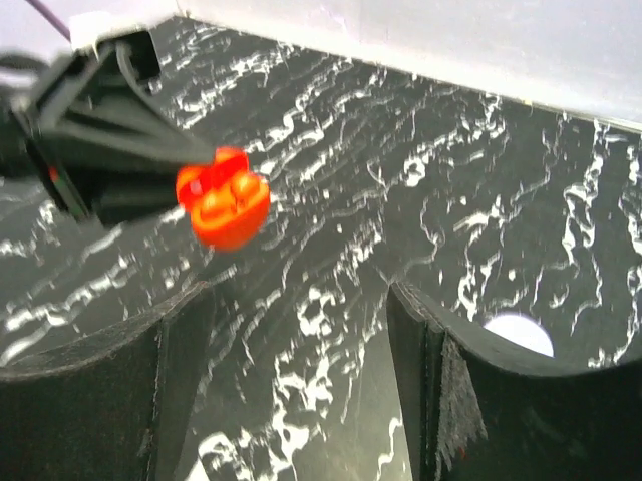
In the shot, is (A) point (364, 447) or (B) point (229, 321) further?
(B) point (229, 321)

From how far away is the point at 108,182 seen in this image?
23.2 cm

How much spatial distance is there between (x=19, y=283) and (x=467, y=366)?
1.388 ft

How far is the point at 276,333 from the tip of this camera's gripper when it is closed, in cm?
17.6

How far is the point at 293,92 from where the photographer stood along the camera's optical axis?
533mm

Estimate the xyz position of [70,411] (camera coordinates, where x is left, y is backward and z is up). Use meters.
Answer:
(0.039, -0.061, -0.026)

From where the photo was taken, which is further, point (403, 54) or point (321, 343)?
point (403, 54)

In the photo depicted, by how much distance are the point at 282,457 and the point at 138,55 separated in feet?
1.000

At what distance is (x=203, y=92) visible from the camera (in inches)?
21.60

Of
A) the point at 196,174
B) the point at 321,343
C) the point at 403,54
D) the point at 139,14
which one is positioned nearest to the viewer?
the point at 196,174

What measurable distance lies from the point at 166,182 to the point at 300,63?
42.1cm

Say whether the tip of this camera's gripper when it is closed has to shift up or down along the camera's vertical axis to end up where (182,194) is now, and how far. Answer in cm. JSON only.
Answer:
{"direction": "up", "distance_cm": 4.3}

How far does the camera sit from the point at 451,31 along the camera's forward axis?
0.508 meters

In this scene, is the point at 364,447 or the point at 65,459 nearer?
the point at 65,459

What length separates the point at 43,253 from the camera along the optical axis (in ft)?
1.261

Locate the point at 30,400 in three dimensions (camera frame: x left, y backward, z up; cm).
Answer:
(3.9, -5.2, -2.1)

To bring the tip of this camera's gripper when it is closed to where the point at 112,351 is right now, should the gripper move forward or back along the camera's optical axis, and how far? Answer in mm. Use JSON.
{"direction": "back", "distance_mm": 70}

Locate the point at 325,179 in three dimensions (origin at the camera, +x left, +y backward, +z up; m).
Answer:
(-0.004, -0.420, 0.069)

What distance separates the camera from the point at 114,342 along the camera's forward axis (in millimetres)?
84

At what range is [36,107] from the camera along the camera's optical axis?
19.7 cm

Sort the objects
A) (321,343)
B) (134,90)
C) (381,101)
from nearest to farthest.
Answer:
1. (134,90)
2. (321,343)
3. (381,101)

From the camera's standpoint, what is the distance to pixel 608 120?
449 mm

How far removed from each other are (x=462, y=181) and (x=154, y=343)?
372mm

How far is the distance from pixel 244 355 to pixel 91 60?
22.6 cm

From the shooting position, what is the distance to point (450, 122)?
0.468 meters

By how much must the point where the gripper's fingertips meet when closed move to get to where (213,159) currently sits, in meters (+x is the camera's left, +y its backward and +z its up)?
(0.050, -0.062, 0.062)

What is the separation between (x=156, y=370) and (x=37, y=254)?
1.234ft
